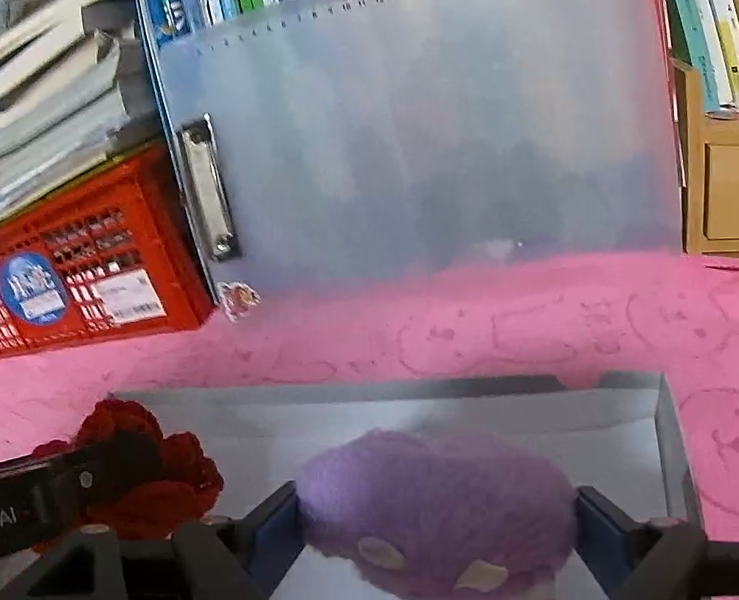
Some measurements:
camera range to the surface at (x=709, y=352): 24.6 centimetres.
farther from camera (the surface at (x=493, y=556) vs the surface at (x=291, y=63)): The surface at (x=291, y=63).
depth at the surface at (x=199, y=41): 33.0 centimetres.
